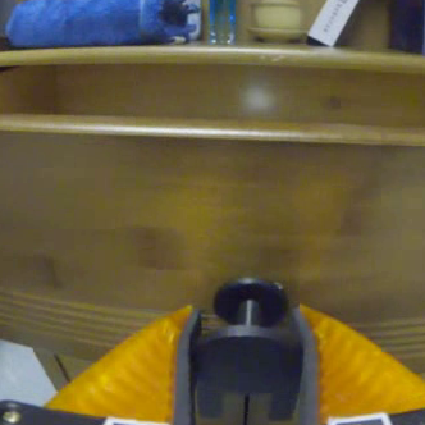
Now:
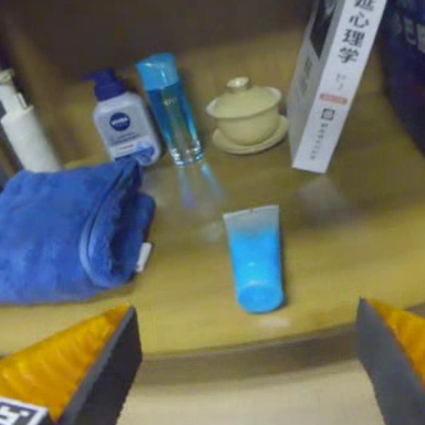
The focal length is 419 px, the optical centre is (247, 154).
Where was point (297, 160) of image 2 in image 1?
[312, 31]
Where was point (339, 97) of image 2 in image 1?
out of view
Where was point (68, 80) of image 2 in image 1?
out of view
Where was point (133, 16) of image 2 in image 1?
out of view
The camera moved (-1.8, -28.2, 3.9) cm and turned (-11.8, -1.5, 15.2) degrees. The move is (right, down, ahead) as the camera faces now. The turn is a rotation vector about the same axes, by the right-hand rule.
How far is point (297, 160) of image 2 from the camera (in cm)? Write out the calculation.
In image 1: (312, 31)
Lens distortion: too large to triangulate
Estimated depth: about 39.2 cm
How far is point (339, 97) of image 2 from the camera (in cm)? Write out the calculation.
In image 1: out of view, so can't triangulate
Estimated depth: about 34.7 cm
